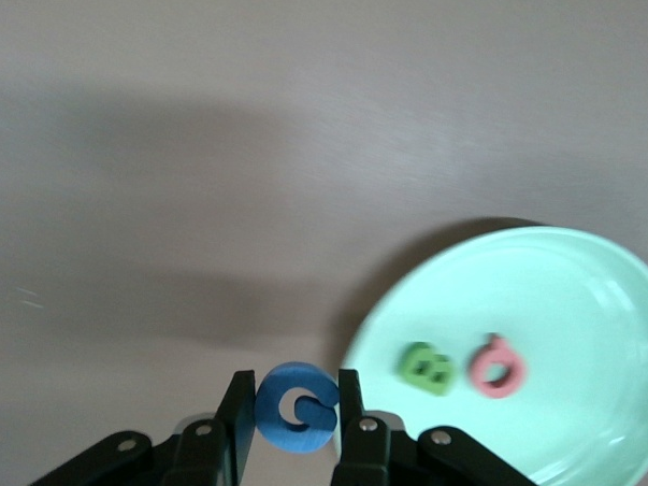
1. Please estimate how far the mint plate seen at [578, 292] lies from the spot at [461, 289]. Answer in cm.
About 7 centimetres.
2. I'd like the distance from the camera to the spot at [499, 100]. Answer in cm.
I'd say 22 centimetres.
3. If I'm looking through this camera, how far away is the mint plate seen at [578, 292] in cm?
Maybe 24 centimetres.
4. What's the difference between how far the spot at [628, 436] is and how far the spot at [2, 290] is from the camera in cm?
Depth difference is 4 centimetres.
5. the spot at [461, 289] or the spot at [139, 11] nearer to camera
Closer: the spot at [139, 11]
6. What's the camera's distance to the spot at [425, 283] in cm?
About 23 centimetres from the camera.
